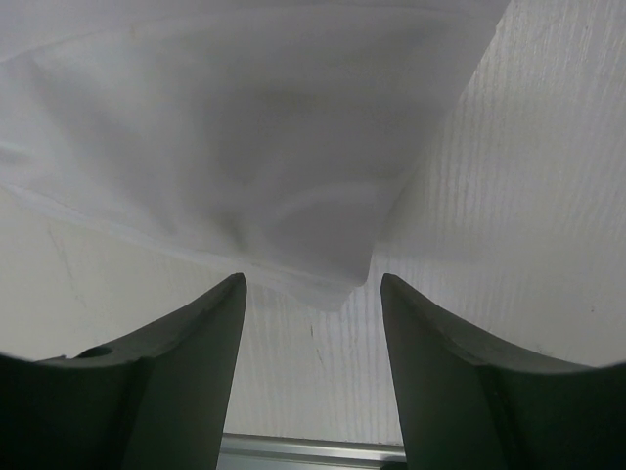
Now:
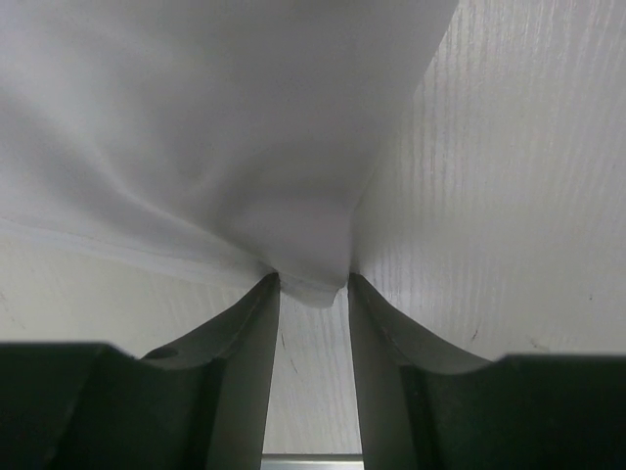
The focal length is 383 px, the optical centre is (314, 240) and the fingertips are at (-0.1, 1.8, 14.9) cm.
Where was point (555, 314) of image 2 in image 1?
[559, 322]
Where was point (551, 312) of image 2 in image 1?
[555, 320]
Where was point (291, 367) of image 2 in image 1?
[317, 356]
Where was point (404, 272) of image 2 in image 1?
[425, 277]
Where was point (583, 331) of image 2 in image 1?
[584, 339]
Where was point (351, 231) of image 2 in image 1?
[380, 237]
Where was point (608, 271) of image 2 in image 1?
[609, 287]
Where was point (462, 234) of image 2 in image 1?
[478, 245]
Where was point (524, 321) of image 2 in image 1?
[531, 327]
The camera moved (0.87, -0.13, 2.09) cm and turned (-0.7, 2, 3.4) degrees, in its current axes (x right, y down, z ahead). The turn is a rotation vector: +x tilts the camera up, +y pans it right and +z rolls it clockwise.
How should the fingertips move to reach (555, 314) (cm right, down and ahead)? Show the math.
Same point in image 1: (559, 322)
Lens distortion: small
Without the rotation = (559, 322) rotated by (0.7, -2, -3.4) degrees = (544, 302)
Disparity in y = 302 - 314 = -12 px
Pixels from centre = 302 - 240 = 62 px
Depth = (focal length * move down - pixels from centre * move ahead) / disparity = (383 * (-0.13) - 62 * 2.09) / (-12) = (-49.79 - 129.58) / (-12) = -179.37 / (-12) = 14.9 cm
Right of the camera ≈ 9.5 cm
Down from the camera ≈ 3.0 cm
From the fingertips = (right, down, depth) - fingertips = (9.5, 3.0, 14.9) - (-0.1, 1.8, 14.9) = (9.6, 1.2, 0.0) cm
Is that point where the fingertips would close? no
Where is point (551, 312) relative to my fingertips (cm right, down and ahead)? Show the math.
Same point in image 1: (555, 320)
Lens distortion: small
Without the rotation = (555, 320) rotated by (0.7, -2, -3.4) degrees = (540, 300)
Disparity in y = 300 - 312 = -12 px
Pixels from centre = 300 - 240 = 60 px
Depth = (focal length * move down - pixels from centre * move ahead) / disparity = (383 * (-0.13) - 60 * 2.09) / (-12) = (-49.79 - 125.4) / (-12) = -175.19 / (-12) = 14.6 cm
Right of the camera = (x - centre x) * depth / focal length = (551 - 314) * 14.6 / 383 = 9.0 cm
Down from the camera = (y - centre y) * depth / focal length = (312 - 240) * 14.6 / 383 = 2.7 cm
From the fingertips = (right, down, depth) - fingertips = (9.0, 2.7, 14.6) - (-0.1, 1.8, 14.9) = (9.1, 0.9, -0.3) cm
Is that point where the fingertips would close? no
